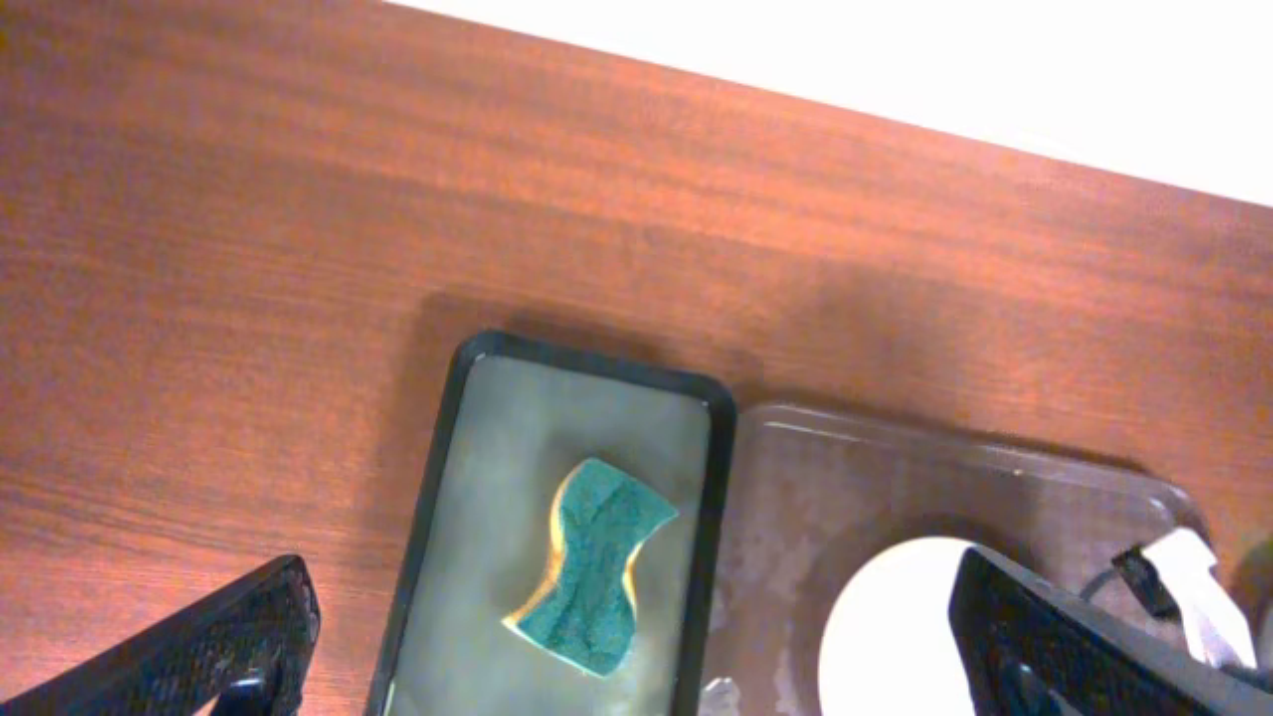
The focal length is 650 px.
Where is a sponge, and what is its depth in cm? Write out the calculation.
Location: (577, 617)
Edge pixels: (557, 656), (631, 477)
Size in pixels = √((631 − 557)² + (656 − 477)²) = 194 px
Real size ≈ 11.3 cm
Depth = focal length × real size / size in pixels = 650 × 11.3 / 194 = 37.9 cm
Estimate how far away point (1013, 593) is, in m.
0.081
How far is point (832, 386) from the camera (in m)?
0.494
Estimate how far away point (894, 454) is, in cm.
48.6
